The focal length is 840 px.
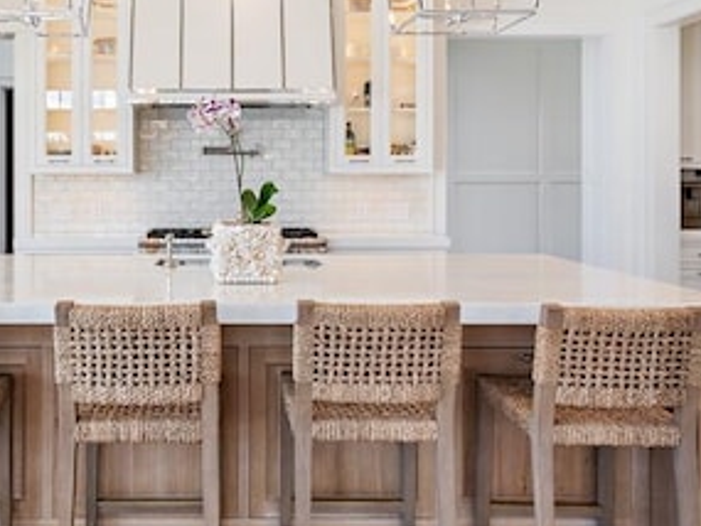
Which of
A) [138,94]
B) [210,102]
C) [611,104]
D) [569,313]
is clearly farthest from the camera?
[611,104]

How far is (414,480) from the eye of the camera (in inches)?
110

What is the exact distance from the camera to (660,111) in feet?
18.7

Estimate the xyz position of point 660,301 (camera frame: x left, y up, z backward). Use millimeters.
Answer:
(-869, -99, -2586)

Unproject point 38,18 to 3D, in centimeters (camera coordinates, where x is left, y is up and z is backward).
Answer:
(104, 81, -264)

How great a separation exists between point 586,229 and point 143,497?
4.44 meters

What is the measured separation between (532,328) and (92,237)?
358 centimetres

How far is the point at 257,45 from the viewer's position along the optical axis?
5.18m

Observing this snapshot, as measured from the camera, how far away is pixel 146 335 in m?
2.14

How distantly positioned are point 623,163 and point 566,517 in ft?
11.8

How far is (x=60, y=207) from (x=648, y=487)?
4.04m

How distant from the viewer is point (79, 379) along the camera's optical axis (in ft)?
7.06

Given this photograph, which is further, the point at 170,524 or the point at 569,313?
the point at 170,524

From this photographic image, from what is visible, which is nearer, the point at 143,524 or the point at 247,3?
the point at 143,524

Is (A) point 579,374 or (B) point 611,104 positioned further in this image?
(B) point 611,104

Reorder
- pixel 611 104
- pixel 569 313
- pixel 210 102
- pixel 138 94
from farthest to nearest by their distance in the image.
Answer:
pixel 611 104
pixel 138 94
pixel 210 102
pixel 569 313

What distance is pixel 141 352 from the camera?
7.08ft

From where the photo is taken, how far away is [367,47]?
5.58 meters

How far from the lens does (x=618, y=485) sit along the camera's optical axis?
296cm

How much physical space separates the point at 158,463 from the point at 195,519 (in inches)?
8.5

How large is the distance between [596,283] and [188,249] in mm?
2943

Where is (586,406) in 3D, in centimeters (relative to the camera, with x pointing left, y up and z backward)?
(-60, -37, -237)

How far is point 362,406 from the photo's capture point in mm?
2362
